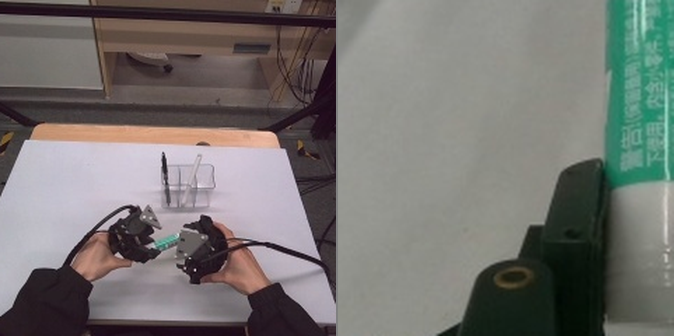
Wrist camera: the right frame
Prompt: Along the viewing direction, how far away is the green glue stick at (x=659, y=94)? Use cm. A rough figure will do. Number only.
Response: 8

Prompt: For my depth test, please say which of the spot at (x=430, y=161) and the spot at (x=599, y=212) is the farther object.
Response: spot at (x=430, y=161)

Prompt: What's the depth to the spot at (x=436, y=105)? Use cm. A rough figure will do. Number only.
Response: 18

Prompt: Compute the norm of the vector from the spot at (x=350, y=143) to the green glue stick at (x=659, y=94). Use cm. A rough figure will do. Number only.
Response: 13

Prompt: Does the camera see the spot at (x=501, y=136) at a greater distance than the spot at (x=639, y=246)?
Response: yes

Prompt: Which of the two, the spot at (x=668, y=36) or the spot at (x=350, y=143), is further from the camera?
Response: spot at (x=350, y=143)

